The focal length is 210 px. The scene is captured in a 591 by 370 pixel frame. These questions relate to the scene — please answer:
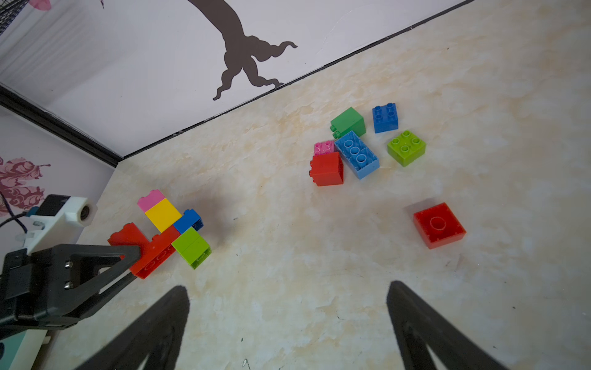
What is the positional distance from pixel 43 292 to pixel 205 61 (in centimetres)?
46.7

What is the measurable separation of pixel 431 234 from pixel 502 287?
0.064m

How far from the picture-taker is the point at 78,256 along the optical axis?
0.764ft

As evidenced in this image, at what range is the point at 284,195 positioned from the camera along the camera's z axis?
338 millimetres

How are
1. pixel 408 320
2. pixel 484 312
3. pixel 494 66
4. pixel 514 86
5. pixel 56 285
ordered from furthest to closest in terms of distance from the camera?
pixel 494 66, pixel 514 86, pixel 56 285, pixel 484 312, pixel 408 320

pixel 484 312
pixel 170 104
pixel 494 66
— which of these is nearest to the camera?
pixel 484 312

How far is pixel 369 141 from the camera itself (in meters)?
0.316

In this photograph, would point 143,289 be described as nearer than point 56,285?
No

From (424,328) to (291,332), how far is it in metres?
0.206

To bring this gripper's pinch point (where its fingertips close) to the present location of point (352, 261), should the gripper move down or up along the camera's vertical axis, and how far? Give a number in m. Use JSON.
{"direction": "down", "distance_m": 0.041}

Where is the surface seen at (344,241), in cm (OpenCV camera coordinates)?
(7.1, 7.5, 26.0)

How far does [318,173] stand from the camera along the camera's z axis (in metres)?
0.290

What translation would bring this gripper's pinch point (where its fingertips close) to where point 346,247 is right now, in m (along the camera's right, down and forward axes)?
(0.072, 0.029, 0.161)

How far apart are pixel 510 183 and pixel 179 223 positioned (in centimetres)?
39.3

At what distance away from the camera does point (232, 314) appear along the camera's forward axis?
0.278 meters

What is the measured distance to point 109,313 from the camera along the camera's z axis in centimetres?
37.8

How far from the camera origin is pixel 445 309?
191 millimetres

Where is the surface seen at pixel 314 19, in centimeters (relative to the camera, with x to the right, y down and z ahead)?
(5.6, -30.6, 42.9)

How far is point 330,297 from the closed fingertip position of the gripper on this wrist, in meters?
0.169

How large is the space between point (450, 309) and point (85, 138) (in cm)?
95.0

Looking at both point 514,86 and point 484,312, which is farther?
point 514,86

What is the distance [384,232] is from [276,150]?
0.233 metres

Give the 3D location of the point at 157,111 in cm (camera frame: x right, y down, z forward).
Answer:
(-37.7, -17.8, 59.7)

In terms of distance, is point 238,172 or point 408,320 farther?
point 238,172

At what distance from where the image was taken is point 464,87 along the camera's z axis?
0.958 feet

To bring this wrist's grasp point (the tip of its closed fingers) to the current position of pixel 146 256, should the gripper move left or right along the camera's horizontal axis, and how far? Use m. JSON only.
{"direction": "left", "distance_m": 0.178}

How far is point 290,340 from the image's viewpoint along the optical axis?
0.233m
